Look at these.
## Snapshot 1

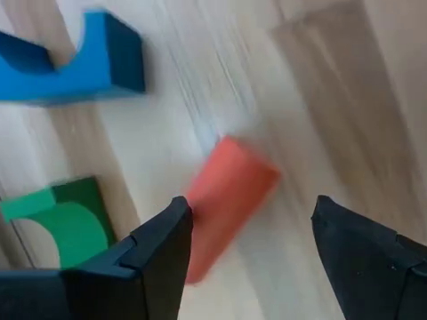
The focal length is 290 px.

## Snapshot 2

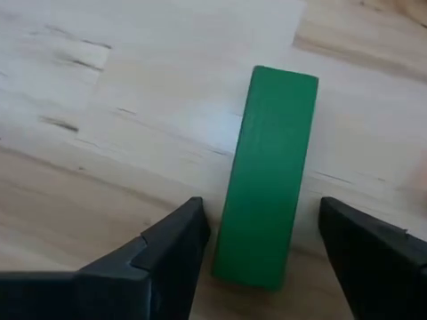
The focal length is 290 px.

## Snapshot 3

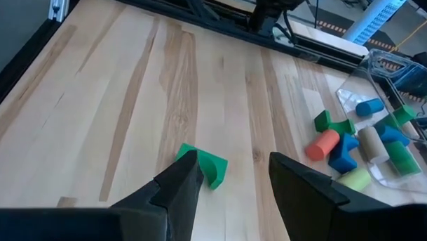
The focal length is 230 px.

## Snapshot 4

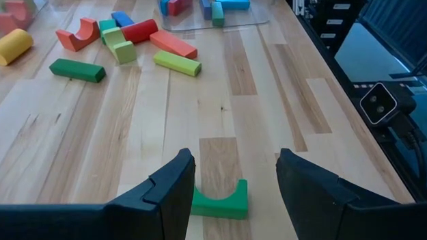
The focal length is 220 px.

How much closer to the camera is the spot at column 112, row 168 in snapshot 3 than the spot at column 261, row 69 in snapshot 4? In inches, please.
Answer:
4.3 inches.
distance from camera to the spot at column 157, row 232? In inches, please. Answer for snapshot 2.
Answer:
3.1 inches.
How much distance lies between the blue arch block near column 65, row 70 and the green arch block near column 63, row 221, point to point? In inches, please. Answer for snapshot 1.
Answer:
2.8 inches.
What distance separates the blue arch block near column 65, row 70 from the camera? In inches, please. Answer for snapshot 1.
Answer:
4.6 inches.
